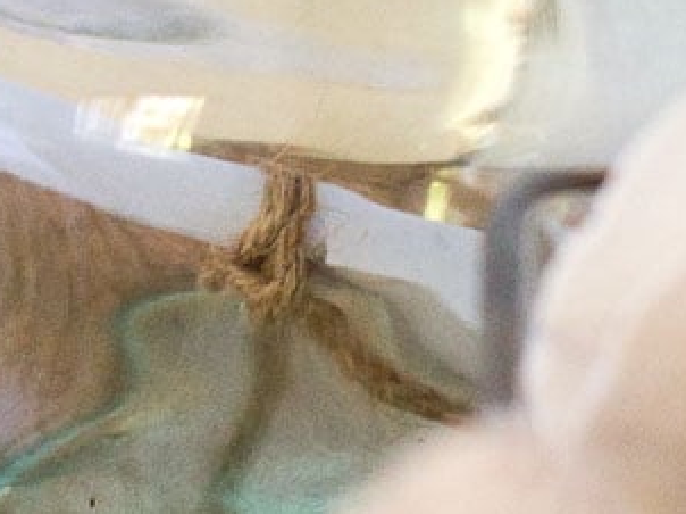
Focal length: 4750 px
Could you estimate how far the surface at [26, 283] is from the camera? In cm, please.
52.6 cm
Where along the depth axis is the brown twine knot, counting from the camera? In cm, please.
51.7 cm
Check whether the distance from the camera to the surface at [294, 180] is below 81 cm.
Yes
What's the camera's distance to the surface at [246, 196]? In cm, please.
51.2 cm
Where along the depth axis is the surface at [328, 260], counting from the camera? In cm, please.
51.5 cm
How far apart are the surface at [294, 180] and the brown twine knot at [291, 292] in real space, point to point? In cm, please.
1.4 cm
